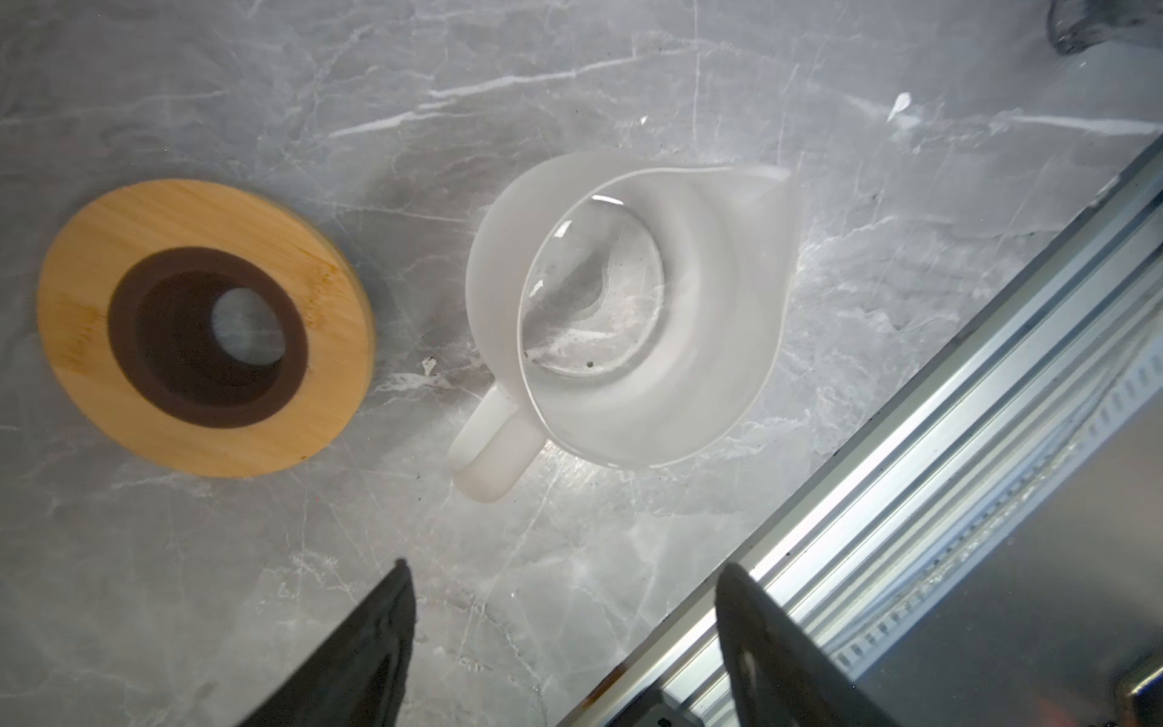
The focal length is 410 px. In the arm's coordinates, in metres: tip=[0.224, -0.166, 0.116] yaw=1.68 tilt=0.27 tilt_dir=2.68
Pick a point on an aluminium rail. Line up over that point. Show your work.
Aluminium rail: pixel (944, 503)
Where the gripper would land: (528, 413)
Error right in the picture: about 0.266 m
Error up in the picture: about -0.075 m
Picture right, in the arm's axes = (cos(yaw), sin(yaw)) = (cos(1.68), sin(1.68)) = (-0.109, 0.994)
Picture up, in the arm's axes = (-sin(yaw), cos(yaw)) = (-0.994, -0.109)
Move = error right * picture right + error up * picture up = 0.266 * (-0.109, 0.994) + (-0.075) * (-0.994, -0.109) = (0.046, 0.273) m
New position = tip + move = (0.224, -0.166) + (0.046, 0.273) = (0.270, 0.107) m
Length of the move = sqrt(0.046^2 + 0.273^2) = 0.277 m
Lined up before moving (within 0.02 m)? 0.277 >= 0.02, so no
